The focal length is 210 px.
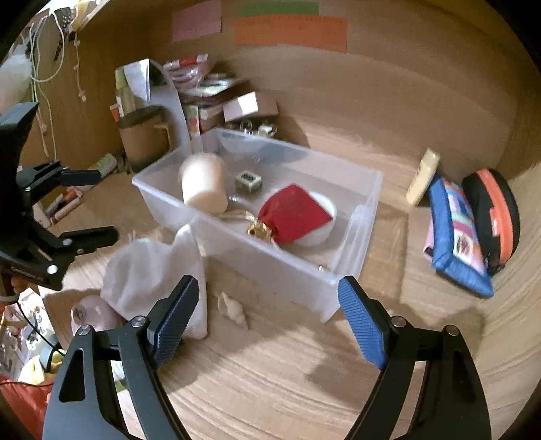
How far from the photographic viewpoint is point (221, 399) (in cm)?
12.6

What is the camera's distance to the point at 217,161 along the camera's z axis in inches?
9.87

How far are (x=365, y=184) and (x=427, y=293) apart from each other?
0.523 feet

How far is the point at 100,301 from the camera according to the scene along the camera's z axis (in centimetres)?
14.5

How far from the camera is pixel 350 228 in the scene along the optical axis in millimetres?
254

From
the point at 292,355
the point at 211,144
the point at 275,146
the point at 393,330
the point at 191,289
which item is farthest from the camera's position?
the point at 211,144

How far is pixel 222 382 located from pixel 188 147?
288mm

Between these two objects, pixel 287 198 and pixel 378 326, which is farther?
pixel 287 198

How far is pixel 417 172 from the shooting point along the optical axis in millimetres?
268

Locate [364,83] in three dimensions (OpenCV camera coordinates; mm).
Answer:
(152, -223, 246)

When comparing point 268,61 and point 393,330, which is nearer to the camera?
point 393,330

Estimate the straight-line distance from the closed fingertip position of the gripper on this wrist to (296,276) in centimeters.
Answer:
3.0

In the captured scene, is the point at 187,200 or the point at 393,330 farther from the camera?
the point at 187,200

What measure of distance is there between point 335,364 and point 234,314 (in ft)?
0.346

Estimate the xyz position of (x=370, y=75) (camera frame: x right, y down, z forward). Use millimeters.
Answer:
(159, -231, 232)

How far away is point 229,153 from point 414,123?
312 mm

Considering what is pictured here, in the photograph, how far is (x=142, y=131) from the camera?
283mm

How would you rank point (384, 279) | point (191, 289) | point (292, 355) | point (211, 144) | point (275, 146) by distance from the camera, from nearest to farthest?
point (191, 289) < point (292, 355) < point (384, 279) < point (275, 146) < point (211, 144)

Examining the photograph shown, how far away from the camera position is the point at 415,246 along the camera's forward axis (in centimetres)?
23.8

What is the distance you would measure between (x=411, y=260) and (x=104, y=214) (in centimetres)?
47.0

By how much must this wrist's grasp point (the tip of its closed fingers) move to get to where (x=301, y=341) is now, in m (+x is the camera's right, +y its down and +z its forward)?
(0.029, 0.068, 0.037)

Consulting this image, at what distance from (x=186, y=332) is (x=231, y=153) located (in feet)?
0.879

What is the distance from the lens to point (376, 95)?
0.820 ft

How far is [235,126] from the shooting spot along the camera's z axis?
328 mm

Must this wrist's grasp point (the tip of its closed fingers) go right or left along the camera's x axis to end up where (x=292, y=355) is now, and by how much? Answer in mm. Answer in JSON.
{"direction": "right", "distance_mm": 21}

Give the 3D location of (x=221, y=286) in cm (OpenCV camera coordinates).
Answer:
(-4.6, 6.3, 20.4)

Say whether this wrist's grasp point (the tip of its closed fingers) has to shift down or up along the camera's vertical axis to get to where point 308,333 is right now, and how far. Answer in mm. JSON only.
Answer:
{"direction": "down", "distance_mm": 63}
